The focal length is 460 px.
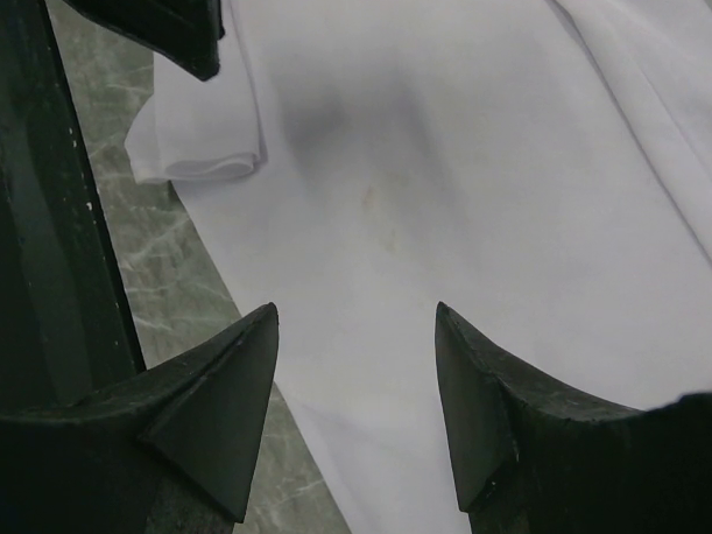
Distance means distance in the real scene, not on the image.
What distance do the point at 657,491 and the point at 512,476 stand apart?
0.03 metres

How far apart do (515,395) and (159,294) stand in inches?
12.04

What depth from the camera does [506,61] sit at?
30.2 centimetres

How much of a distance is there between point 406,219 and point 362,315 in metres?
0.07

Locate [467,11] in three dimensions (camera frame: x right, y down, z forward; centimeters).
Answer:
(7.7, -17.7, 31.0)

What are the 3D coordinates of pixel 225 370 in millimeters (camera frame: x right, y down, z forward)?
(-28, 22, 98)

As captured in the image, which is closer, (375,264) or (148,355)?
(375,264)

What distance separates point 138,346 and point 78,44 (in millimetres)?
244

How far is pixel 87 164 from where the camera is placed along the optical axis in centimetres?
35.3

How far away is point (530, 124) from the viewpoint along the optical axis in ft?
0.97

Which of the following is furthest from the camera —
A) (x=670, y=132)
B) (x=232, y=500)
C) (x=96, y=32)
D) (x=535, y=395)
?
(x=96, y=32)

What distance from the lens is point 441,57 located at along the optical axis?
1.016ft

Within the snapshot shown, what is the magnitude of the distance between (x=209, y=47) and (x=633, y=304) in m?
0.28

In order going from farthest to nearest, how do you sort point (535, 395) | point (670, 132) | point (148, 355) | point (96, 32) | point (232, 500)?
point (96, 32) > point (148, 355) > point (670, 132) > point (232, 500) > point (535, 395)

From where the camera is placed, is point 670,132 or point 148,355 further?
point 148,355

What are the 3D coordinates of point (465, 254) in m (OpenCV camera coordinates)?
(0.071, -0.008, 0.296)

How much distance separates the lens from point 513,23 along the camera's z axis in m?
0.30

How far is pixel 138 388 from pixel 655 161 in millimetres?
313

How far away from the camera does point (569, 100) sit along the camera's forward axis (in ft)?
0.96

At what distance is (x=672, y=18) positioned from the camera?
285 millimetres

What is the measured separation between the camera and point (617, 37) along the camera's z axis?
0.29 m

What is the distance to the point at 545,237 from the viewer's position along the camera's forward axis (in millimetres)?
288
